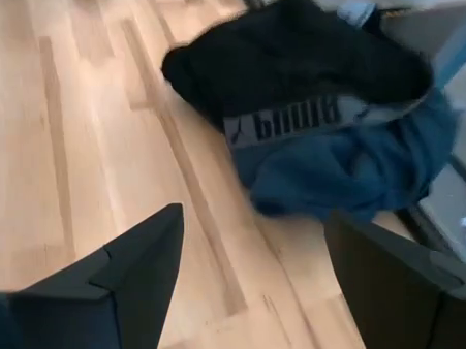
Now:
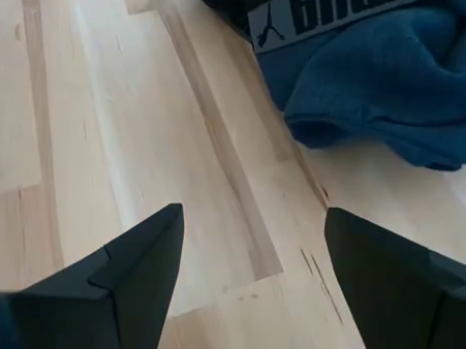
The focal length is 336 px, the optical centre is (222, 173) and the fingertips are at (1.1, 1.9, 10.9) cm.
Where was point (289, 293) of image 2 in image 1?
[253, 326]
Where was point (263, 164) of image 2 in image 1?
[234, 230]
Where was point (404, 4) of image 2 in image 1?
[324, 132]
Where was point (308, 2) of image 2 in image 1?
[265, 122]
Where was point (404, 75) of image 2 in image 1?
[324, 177]
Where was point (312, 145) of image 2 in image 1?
[269, 214]
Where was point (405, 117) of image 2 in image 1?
[327, 203]
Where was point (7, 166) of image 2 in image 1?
[34, 227]
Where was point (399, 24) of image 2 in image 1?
[321, 143]
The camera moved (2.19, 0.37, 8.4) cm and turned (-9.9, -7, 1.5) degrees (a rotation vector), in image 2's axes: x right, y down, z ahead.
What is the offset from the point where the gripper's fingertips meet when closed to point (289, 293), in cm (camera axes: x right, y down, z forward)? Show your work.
Same point in image 1: (253, 326)
Lens distortion: small
With the camera's turn undone = (253, 326) rotated by (9.9, 7, -1.5) degrees = (295, 261)
Parallax in y = 261 - 293 = -32 px
Pixels from centre = 261 - 173 = 88 px
Depth = (focal length × move down - pixels from centre × move ahead) / parallax = (336 × 0.37 - 88 × 8.4) / (-32) = (124.32 - 739.2) / (-32) = -614.88 / (-32) = 19.2 cm
Right of the camera = (x - centre x) × depth / focal length = (289 - 222) × 19.2 / 336 = 3.8 cm
Down from the camera = (y - centre y) × depth / focal length = (293 - 173) × 19.2 / 336 = 6.9 cm
From the fingertips = (right, down, depth) - fingertips = (3.8, 6.9, 19.2) - (1.1, 1.9, 10.9) = (2.7, 5.0, 8.3) cm
Between the fingers? no
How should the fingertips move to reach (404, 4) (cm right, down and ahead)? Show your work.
Same point in image 1: (324, 132)
Lens distortion: small
With the camera's turn undone = (324, 132) rotated by (9.9, 7, -1.5) degrees = (374, 64)
Parallax in y = 64 - 4 = 60 px
Pixels from centre = 64 - 173 = -109 px
Depth = (focal length × move down - pixels from centre × move ahead) / parallax = (336 × 0.37 - (-109) × 8.4) / 60 = (124.32 - (-915.6)) / 60 = 1039.92 / 60 = 17.3 cm
Right of the camera ≈ 9.5 cm
Down from the camera ≈ -8.8 cm
From the fingertips = (right, down, depth) - fingertips = (9.5, -8.8, 17.3) - (1.1, 1.9, 10.9) = (8.4, -10.7, 6.4) cm
Between the fingers? no
